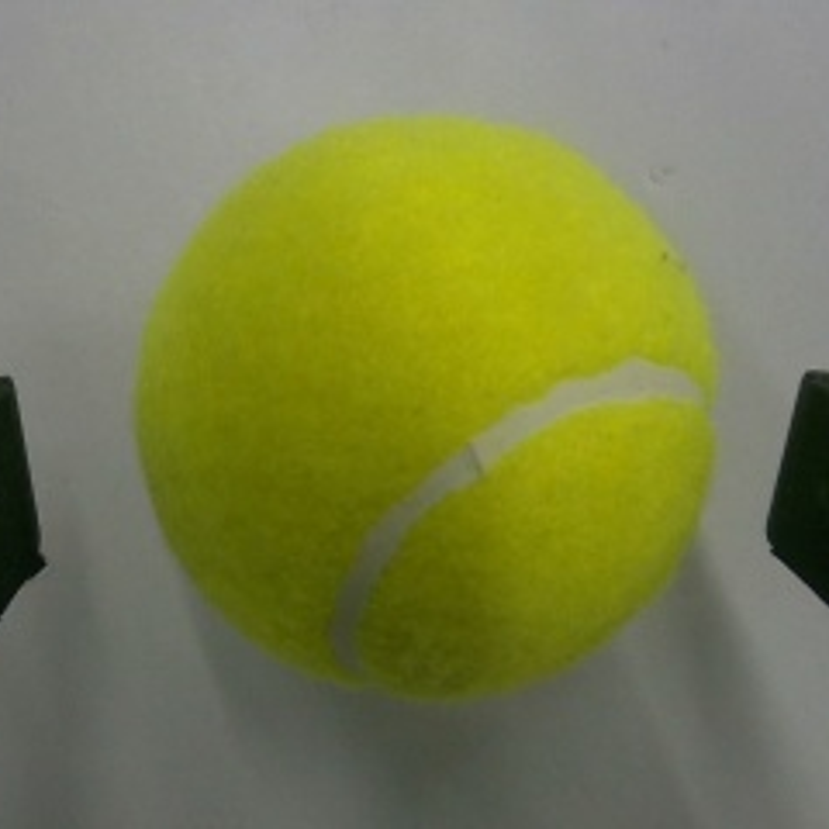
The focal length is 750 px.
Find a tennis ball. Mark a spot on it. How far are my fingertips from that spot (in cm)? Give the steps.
Where the fingertips would meet: pixel (407, 457), depth ≈ 11.2 cm
Tennis ball: pixel (423, 402), depth ≈ 6.1 cm
Ahead = object depth - fingertip depth = 6.1 - 11.2 = -5.1 cm
Right of the fingertips ≈ -0.3 cm
Down from the fingertips ≈ -0.7 cm
Total distance = sqrt(ahead^2 + right^2 + down^2) = sqrt((-5.1)^2 + (-0.3)^2 + (-0.7)^2) = 5.2 cm
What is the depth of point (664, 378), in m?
0.068
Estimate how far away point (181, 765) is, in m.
0.120
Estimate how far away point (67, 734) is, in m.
0.121
